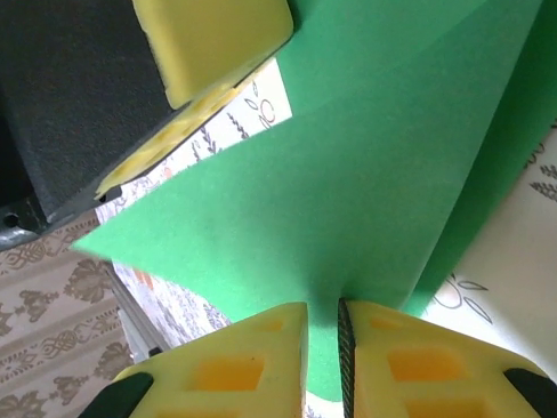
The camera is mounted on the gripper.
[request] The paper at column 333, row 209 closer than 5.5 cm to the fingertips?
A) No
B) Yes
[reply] B
